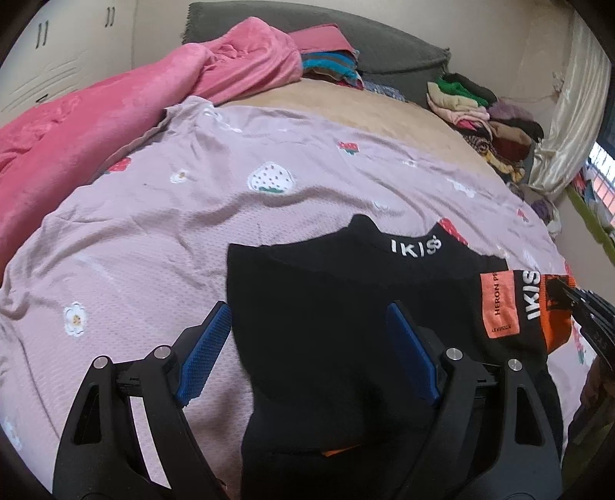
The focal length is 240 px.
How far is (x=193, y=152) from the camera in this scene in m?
0.351

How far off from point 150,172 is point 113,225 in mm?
143

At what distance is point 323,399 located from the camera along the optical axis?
0.140m

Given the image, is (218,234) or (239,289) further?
(218,234)

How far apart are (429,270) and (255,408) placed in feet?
0.745

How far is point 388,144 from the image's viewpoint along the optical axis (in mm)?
520

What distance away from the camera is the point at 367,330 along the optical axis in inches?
7.22

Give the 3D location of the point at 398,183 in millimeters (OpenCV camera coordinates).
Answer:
(164, -111, 396)

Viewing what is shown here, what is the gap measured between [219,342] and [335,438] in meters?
0.109

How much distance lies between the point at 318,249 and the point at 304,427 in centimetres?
16.0

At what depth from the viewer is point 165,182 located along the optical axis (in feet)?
0.952

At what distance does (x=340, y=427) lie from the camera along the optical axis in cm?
12.8

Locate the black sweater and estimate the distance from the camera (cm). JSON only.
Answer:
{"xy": [331, 308], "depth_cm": 19.1}

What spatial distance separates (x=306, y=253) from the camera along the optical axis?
0.738ft

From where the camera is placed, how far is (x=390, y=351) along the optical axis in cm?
17.4

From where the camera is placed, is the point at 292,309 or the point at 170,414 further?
the point at 292,309

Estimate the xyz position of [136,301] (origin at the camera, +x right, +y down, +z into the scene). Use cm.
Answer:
(-15.1, 5.0, 16.6)

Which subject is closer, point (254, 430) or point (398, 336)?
point (398, 336)
